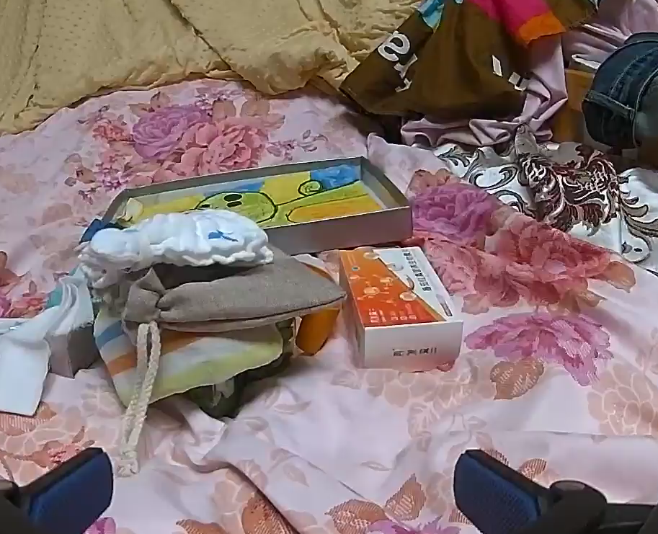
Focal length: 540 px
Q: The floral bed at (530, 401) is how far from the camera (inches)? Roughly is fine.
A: 12 inches
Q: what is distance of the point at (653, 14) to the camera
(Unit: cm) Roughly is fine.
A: 67 centimetres
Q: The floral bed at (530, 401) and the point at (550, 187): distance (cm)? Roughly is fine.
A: 28 centimetres
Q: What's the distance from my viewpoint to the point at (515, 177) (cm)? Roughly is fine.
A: 60 centimetres
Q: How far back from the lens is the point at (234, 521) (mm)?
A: 252 millimetres
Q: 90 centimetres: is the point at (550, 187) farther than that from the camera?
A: No
